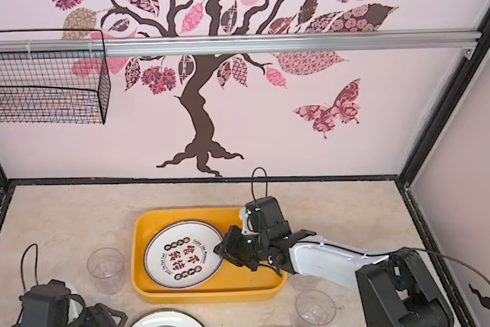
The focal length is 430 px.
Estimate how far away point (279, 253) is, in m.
0.763
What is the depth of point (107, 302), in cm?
99.3
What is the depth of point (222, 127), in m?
1.165
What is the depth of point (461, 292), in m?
1.053
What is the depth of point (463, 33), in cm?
93.3
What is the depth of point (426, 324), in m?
0.549
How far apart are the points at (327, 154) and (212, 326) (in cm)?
60.7
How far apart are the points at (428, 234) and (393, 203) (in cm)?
12.6
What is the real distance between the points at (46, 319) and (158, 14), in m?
0.679
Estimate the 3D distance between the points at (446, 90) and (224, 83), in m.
0.544
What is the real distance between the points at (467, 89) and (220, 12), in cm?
61.7
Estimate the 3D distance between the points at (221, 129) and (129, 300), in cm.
52.3
